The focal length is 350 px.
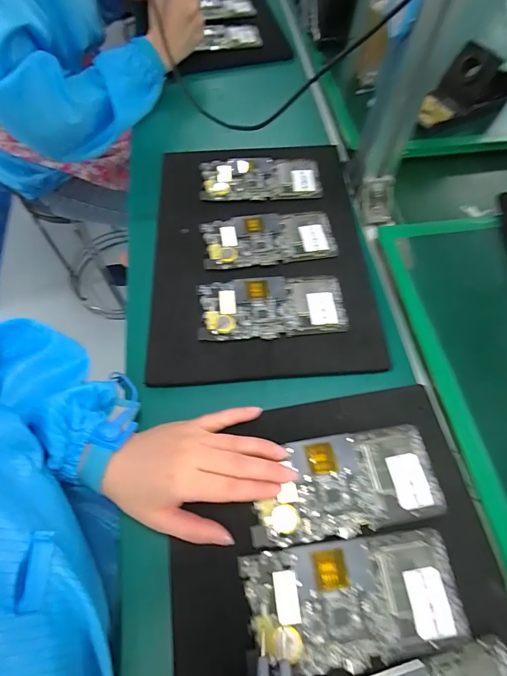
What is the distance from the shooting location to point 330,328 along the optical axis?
0.374m

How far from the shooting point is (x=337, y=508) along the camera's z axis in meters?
0.282

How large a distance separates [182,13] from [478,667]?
78.3cm

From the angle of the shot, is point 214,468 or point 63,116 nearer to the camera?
point 214,468

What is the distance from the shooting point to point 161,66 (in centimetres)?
55.2

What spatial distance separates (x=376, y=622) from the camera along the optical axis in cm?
25.2

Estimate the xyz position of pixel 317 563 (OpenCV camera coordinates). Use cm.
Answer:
(4.8, 16.7, 26.3)

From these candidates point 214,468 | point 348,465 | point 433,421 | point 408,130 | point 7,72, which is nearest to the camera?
point 214,468

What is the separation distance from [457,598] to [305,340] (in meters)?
0.239

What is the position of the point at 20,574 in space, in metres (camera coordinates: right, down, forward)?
(-0.132, 0.134, 0.201)

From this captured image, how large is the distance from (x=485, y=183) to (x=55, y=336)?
0.599 metres

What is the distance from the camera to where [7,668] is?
0.179 metres

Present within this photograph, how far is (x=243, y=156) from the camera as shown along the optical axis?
1.592ft

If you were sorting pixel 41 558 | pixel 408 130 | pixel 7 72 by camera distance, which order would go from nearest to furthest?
pixel 41 558, pixel 408 130, pixel 7 72

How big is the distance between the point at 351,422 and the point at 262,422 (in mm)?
81

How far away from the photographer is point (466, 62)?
0.483 meters

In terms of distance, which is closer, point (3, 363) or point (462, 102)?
point (3, 363)

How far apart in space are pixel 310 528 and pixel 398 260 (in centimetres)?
30.7

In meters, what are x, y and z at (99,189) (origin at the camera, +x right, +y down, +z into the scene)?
(-0.309, -0.300, 0.714)

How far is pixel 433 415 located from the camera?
331 mm

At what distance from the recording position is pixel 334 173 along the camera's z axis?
481 millimetres

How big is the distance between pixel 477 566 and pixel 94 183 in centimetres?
80.8
